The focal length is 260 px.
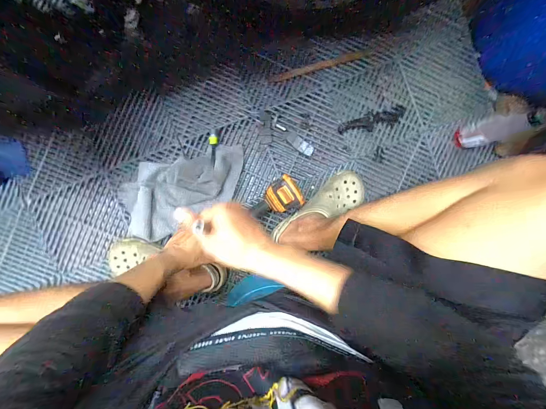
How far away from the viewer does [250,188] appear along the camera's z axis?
64.5cm

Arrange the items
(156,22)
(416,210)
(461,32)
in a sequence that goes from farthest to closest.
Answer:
1. (461,32)
2. (156,22)
3. (416,210)

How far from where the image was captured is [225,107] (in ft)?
2.059

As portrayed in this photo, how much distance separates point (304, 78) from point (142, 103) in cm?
39.3

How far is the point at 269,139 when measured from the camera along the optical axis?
637mm

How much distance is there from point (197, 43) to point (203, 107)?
14.2 centimetres

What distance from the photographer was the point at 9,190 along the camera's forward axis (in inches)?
23.29

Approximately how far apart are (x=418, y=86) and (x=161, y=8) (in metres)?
0.631

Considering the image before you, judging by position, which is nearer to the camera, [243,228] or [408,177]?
[243,228]

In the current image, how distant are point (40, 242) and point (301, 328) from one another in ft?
2.176

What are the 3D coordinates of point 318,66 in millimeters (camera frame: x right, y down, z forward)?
(112, -338, 628)

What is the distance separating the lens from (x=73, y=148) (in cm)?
59.8

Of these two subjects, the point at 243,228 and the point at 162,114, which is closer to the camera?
the point at 243,228

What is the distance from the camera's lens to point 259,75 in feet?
2.043

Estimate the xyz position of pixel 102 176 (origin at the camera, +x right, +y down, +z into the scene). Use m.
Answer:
(-0.408, -0.067, 0.614)

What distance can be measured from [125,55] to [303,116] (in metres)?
0.426

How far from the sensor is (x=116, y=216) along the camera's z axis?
625mm

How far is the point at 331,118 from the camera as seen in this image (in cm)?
64.2

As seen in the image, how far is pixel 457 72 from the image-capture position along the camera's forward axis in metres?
0.648

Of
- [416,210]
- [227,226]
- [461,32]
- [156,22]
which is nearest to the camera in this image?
[227,226]

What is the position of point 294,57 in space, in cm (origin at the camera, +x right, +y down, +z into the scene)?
(5.1, -35.6, 62.0)

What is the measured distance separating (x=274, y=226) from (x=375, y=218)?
29.1 cm
